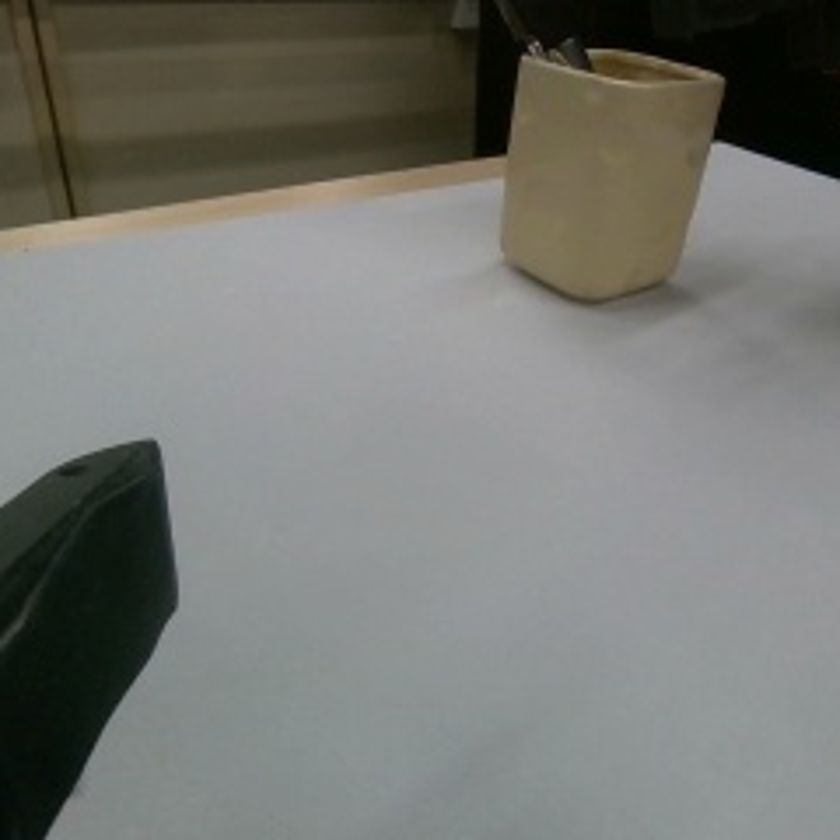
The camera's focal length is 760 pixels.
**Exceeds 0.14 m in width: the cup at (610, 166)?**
No.

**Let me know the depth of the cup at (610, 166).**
0.350 m.

